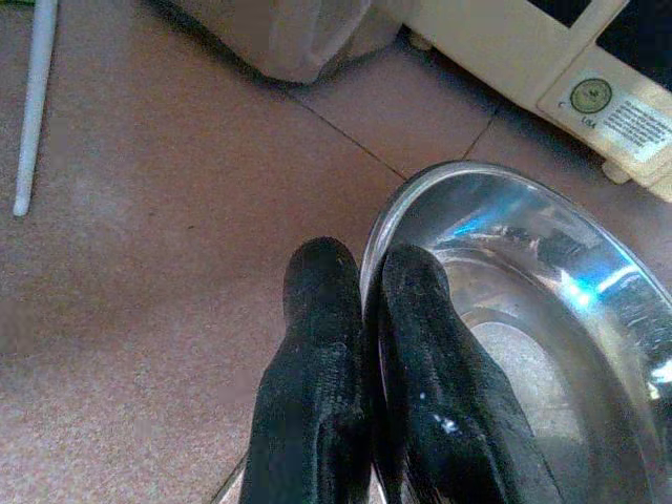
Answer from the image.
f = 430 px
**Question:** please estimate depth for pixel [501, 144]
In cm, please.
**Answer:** 22.6

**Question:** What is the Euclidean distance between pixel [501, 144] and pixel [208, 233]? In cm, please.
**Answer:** 16.5

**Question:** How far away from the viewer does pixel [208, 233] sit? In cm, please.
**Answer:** 13.9

